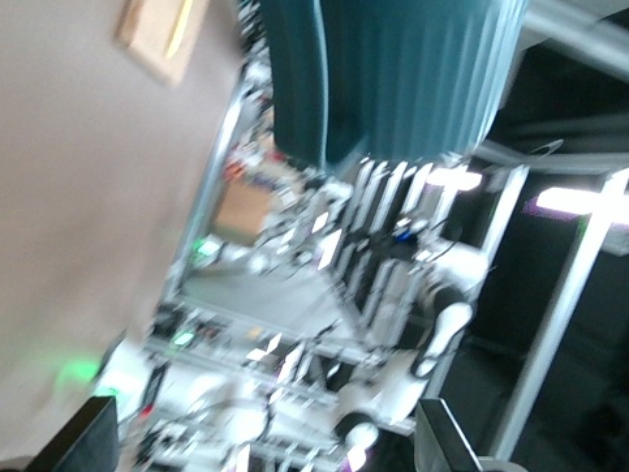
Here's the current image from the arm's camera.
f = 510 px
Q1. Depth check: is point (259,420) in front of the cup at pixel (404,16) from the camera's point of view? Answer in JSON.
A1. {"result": false}

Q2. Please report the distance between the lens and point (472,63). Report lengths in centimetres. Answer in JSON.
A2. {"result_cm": 14.9}

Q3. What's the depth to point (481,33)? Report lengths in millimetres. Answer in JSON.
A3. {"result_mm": 143}

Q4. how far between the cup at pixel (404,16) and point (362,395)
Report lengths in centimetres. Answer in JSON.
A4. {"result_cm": 130.6}

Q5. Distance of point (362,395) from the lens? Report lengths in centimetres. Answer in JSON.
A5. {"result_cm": 134.9}

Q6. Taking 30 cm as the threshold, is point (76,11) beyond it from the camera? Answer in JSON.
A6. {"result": true}

